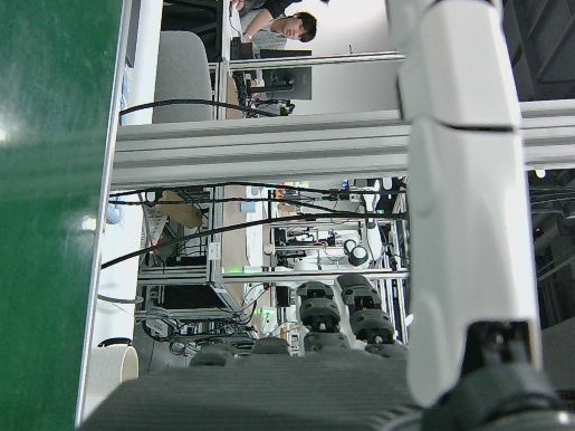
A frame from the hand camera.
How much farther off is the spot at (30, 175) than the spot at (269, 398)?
16.7 centimeters
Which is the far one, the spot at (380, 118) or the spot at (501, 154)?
the spot at (380, 118)
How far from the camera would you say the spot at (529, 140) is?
49.7 centimeters
